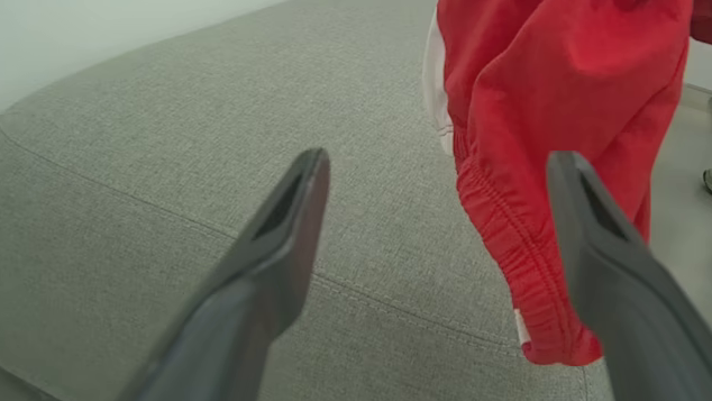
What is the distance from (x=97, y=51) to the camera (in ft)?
2.04

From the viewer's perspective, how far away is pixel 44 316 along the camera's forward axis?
0.48 m

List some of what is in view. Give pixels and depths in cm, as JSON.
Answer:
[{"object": "clothing", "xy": [583, 24], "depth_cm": 17.9}]

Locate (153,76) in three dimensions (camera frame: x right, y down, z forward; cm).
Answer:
(-18.7, -11.7, 52.9)

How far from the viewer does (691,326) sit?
0.260ft

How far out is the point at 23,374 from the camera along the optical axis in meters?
0.54

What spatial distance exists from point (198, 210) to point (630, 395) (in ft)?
1.21

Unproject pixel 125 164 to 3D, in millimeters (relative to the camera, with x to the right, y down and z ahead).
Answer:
(-174, -29, 441)

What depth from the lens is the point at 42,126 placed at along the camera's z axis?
18.50 inches

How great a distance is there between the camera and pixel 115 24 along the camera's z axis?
2.065 ft

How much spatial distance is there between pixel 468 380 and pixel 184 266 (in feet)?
0.69

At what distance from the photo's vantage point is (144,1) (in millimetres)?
650

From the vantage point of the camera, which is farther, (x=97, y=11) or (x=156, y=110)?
(x=97, y=11)

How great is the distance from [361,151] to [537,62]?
0.28 metres

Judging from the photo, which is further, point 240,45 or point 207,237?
point 240,45

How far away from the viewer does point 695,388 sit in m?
0.07

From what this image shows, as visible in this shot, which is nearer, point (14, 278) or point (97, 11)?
point (14, 278)

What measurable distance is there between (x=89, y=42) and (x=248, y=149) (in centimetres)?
28.4
